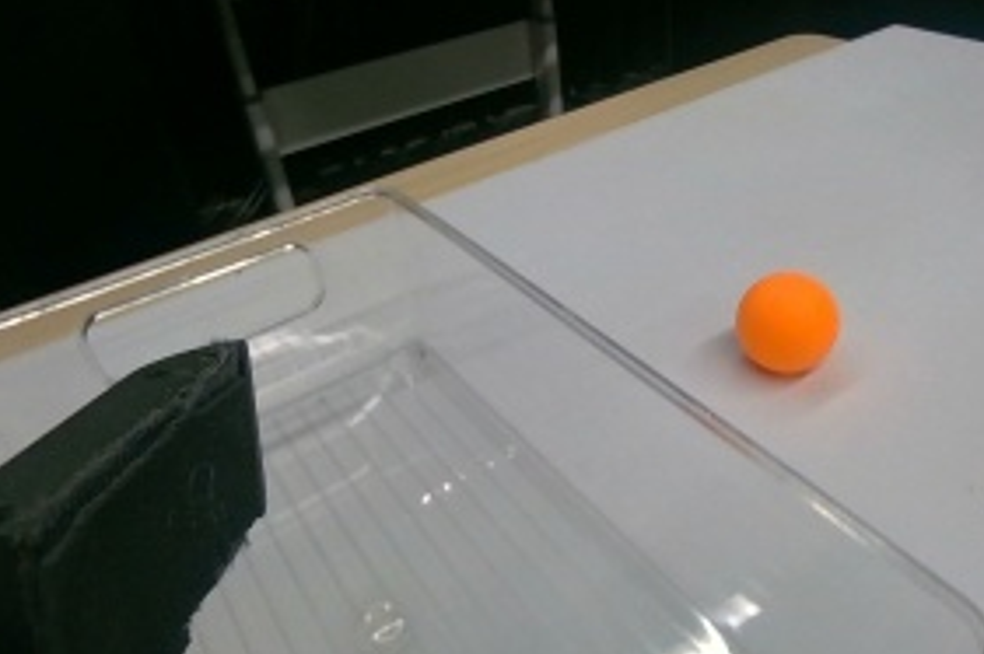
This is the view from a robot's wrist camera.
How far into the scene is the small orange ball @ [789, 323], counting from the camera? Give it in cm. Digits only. 29.4
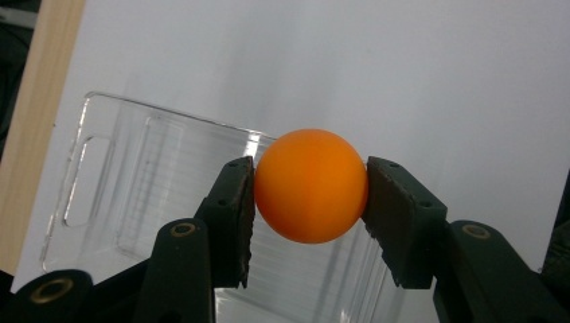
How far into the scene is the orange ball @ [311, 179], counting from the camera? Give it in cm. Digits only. 8.1
